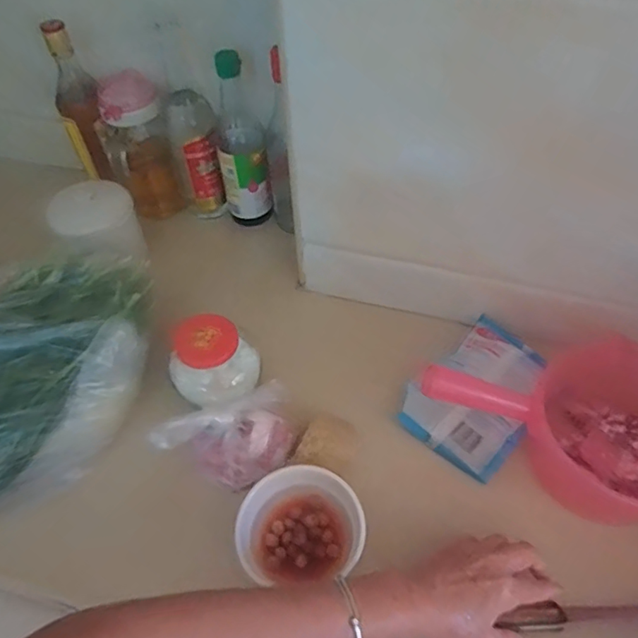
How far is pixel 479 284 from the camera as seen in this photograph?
0.619 metres

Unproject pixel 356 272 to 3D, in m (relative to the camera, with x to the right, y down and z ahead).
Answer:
(0.048, -0.061, 0.683)

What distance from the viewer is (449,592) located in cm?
40.7

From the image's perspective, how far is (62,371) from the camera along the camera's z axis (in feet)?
1.783

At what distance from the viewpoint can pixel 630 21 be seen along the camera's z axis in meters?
0.440

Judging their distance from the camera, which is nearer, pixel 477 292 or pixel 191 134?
pixel 477 292

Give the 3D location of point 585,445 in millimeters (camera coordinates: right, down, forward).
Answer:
(268, 127, 527)

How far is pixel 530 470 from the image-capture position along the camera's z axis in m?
0.545

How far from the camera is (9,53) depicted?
3.219ft

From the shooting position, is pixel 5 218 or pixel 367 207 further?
pixel 5 218

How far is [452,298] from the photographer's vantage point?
0.651 meters

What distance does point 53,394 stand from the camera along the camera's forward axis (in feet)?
1.765

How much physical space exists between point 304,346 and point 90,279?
0.966 feet

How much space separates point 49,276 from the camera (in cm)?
60.5

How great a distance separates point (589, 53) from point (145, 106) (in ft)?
1.790

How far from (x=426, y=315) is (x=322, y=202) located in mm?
200

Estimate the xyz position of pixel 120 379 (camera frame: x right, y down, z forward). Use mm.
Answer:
(-215, 65, 567)

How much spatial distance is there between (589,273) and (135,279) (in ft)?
1.695

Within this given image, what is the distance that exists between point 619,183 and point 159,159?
61.9 centimetres

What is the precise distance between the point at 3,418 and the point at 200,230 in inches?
16.27

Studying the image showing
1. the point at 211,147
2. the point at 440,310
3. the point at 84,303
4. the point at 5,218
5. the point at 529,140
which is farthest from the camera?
the point at 5,218

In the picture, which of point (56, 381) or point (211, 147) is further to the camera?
point (211, 147)

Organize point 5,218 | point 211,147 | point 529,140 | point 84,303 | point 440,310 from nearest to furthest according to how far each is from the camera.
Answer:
point 529,140 < point 84,303 < point 440,310 < point 211,147 < point 5,218
